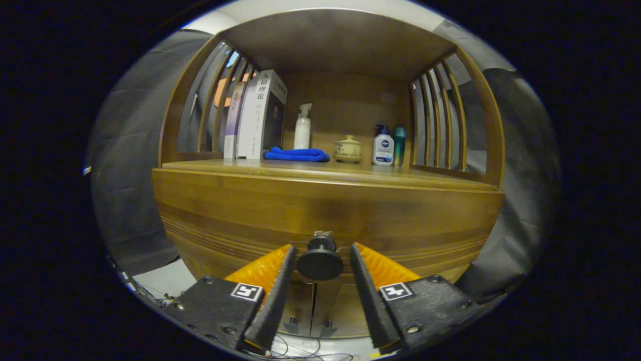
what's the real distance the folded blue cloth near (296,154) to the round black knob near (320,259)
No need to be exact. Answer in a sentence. The real-world distance between the folded blue cloth near (296,154) and the round black knob near (320,259) is approximately 29 centimetres.
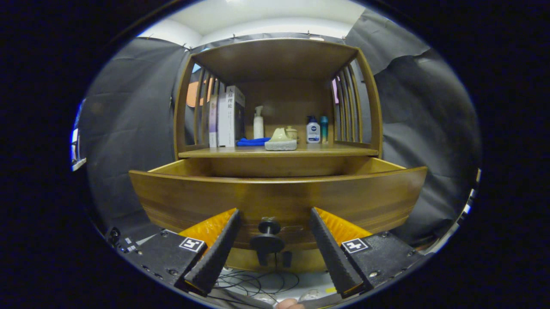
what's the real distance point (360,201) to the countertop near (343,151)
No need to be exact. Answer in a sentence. The real-world distance between point (360,201) and the countertop near (343,151) is approximately 18 centimetres.
